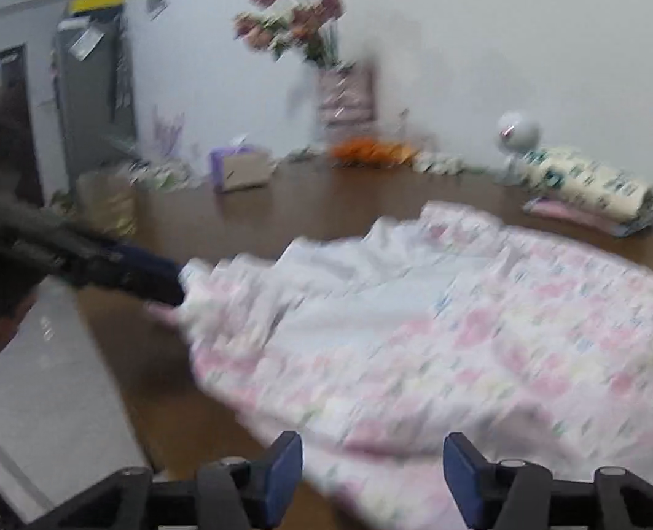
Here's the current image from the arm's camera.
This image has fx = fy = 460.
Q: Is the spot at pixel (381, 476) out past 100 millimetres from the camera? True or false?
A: True.
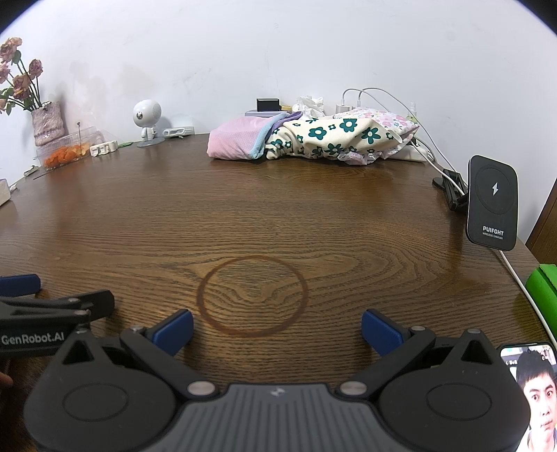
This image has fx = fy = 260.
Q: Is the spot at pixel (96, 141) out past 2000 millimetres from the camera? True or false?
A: False.
